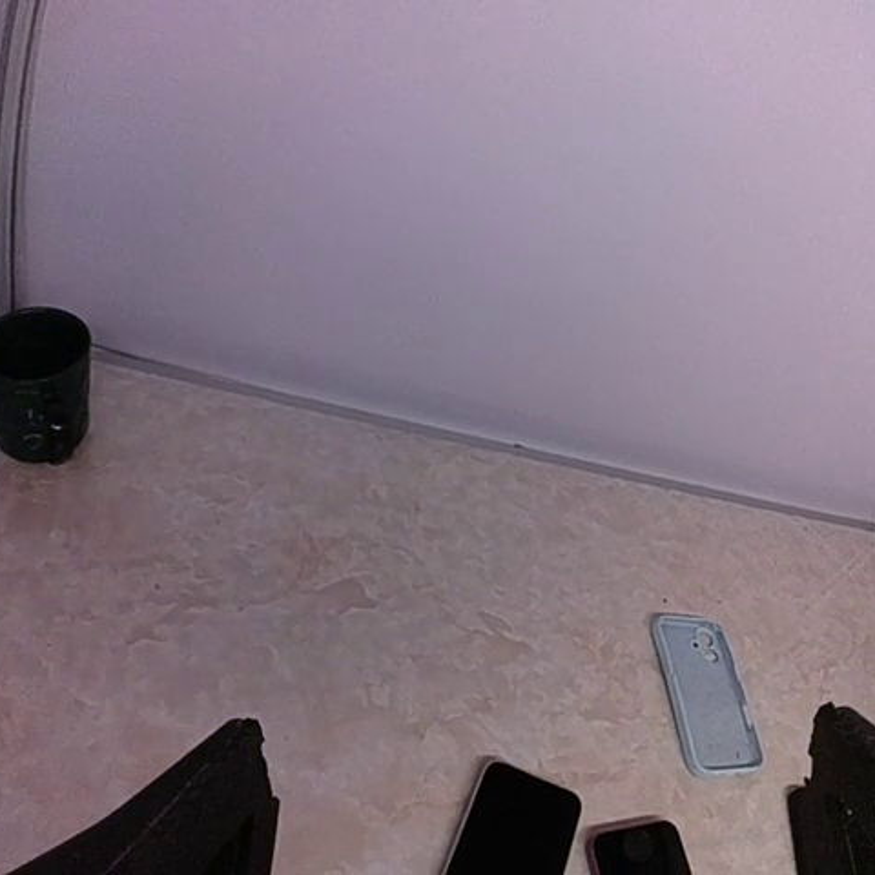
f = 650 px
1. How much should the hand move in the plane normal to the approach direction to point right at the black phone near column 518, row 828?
8 mm left, 279 mm down
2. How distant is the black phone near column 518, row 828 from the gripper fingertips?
approx. 314 mm
